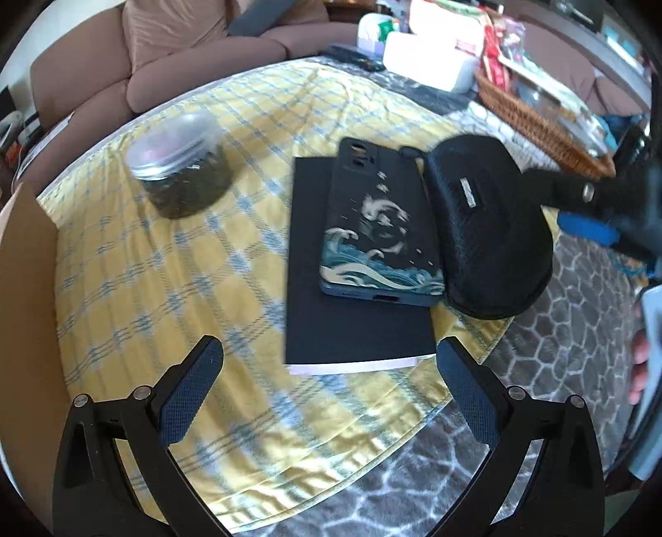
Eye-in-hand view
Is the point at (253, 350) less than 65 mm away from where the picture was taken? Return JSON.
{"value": false}
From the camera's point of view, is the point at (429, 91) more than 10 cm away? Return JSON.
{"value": true}
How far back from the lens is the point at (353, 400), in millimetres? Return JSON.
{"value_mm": 122}
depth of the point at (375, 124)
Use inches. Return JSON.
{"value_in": 10.5}
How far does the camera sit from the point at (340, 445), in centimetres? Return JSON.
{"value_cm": 10.9}
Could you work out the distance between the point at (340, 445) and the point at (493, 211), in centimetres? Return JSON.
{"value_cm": 16.4}
